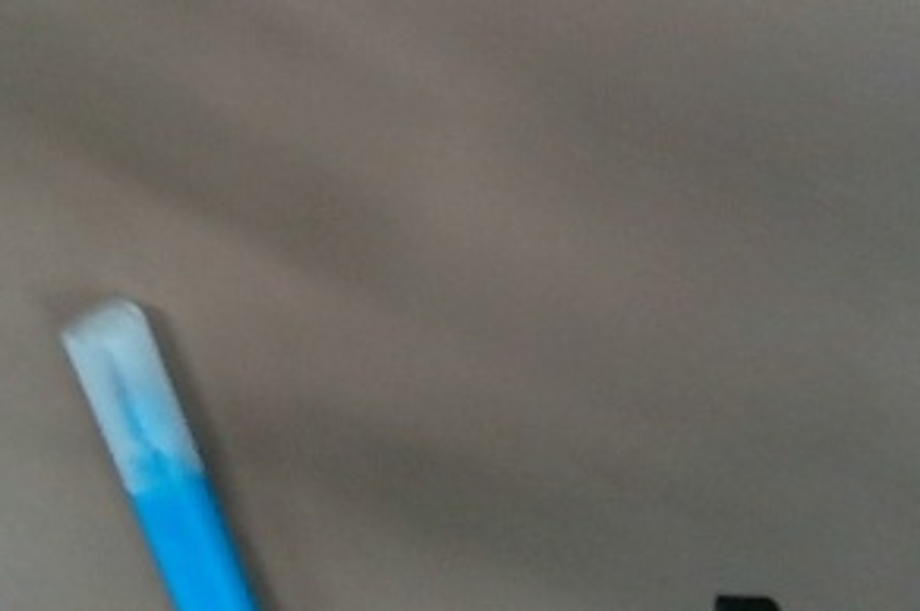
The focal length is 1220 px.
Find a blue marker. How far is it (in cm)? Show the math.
Pixel: (196, 562)
Endpoints: (168, 588), (241, 557)
Size in the image = sqrt((241 - 168)**2 + (588 - 557)**2) = 79 px
Physical size ~ 1.6 cm
Depth = focal length * physical size / size in the image = 1220 * 1.6 / 79 = 24.7 cm
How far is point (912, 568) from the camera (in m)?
0.243
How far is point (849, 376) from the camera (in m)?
0.227
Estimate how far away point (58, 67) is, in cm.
21.3
